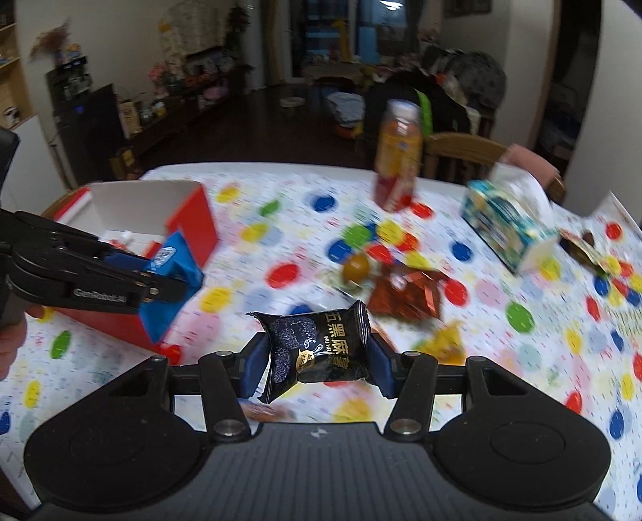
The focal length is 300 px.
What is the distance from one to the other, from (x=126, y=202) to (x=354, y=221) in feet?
1.28

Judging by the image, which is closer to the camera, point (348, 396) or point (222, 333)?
point (348, 396)

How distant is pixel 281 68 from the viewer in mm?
4040

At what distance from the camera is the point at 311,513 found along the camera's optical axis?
0.113 feet

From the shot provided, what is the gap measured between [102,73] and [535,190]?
305.5 cm

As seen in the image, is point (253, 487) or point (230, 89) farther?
point (230, 89)

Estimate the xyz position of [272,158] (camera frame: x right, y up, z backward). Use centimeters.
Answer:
(-35.0, 86.3, -224.5)

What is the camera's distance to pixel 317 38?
3.66 meters

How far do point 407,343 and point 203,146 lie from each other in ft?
9.13

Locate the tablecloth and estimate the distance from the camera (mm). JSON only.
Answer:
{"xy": [522, 360], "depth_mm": 295}

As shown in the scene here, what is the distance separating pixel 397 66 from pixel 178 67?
2.81m

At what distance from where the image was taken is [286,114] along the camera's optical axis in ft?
9.68

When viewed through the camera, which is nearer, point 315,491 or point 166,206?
point 315,491

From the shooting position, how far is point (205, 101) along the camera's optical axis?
304.0 centimetres

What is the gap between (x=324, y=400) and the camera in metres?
0.28

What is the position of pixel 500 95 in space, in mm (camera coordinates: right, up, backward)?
(1176, 1106, -1437)

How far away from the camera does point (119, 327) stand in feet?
0.99

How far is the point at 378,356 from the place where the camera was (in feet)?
0.36
